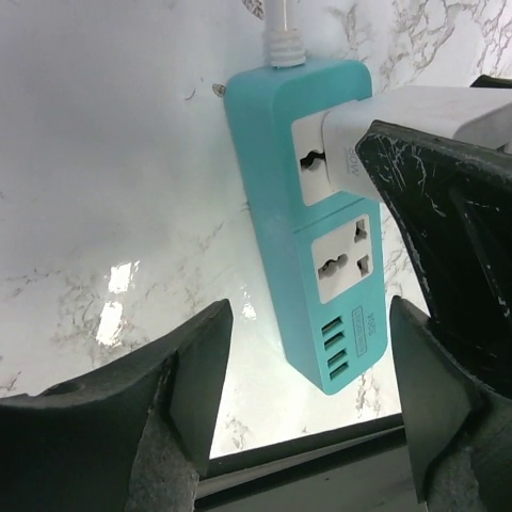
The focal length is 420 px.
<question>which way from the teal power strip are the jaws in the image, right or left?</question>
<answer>Left</answer>
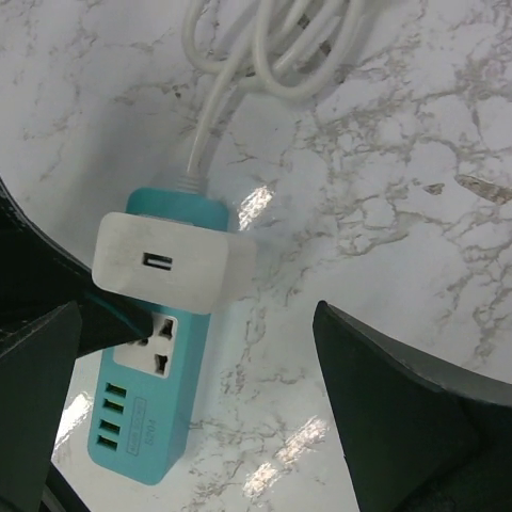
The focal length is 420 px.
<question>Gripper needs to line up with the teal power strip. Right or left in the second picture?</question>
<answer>Left</answer>
